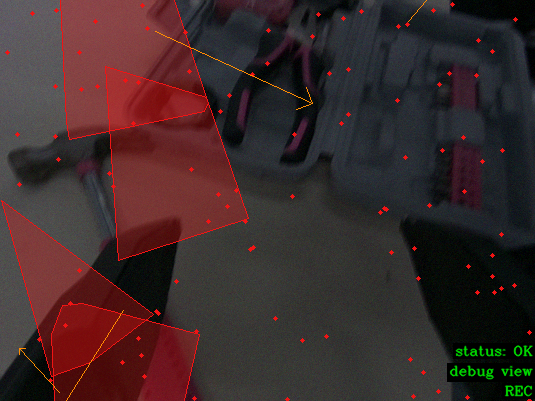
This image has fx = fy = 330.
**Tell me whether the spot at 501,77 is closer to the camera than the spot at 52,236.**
nope

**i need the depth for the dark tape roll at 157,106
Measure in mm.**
The dark tape roll at 157,106 is at a depth of 206 mm.

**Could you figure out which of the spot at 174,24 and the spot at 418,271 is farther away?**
Comparing the spot at 174,24 with the spot at 418,271, the object at greater depth is the spot at 174,24.

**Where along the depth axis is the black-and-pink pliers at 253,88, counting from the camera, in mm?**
The range from the camera to the black-and-pink pliers at 253,88 is 210 mm.

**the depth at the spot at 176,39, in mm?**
The camera sees the spot at 176,39 at a depth of 229 mm.

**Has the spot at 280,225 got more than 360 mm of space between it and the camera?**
nope

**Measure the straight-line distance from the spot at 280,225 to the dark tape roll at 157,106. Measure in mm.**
The spot at 280,225 and the dark tape roll at 157,106 sit about 109 mm from each other.

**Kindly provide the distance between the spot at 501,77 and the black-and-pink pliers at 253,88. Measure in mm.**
distance from the spot at 501,77 to the black-and-pink pliers at 253,88 is roughly 190 mm

